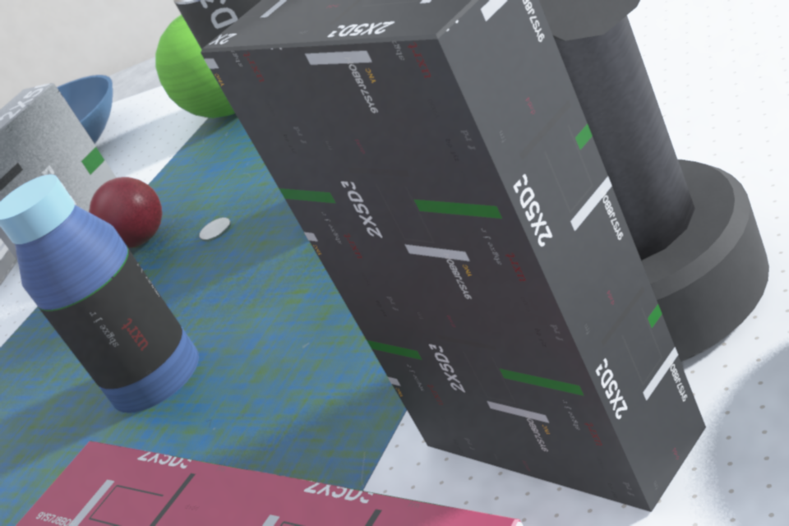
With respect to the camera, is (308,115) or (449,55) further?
(308,115)

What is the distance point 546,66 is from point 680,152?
21.9 centimetres

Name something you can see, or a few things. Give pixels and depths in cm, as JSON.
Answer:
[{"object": "ball", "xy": [128, 209], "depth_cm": 61.9}, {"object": "coin", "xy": [214, 229], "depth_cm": 61.5}]

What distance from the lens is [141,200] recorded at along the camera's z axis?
0.623m

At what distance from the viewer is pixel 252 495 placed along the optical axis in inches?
14.43

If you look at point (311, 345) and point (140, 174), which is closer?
point (311, 345)

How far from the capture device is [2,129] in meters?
0.633

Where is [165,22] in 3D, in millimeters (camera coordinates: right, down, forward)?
(-765, -804, 3822)

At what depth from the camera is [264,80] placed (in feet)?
1.023

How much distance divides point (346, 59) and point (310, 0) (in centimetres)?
4.1

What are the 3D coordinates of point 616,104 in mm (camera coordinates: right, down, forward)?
(68, -49, 351)

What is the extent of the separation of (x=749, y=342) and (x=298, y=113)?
17.2cm

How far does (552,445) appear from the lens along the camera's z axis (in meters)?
0.349

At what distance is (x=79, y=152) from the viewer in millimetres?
676

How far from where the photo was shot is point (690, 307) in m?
0.370

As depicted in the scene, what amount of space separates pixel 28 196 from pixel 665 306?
26.2cm

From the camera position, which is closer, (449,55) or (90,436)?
(449,55)

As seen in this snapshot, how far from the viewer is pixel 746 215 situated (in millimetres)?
380
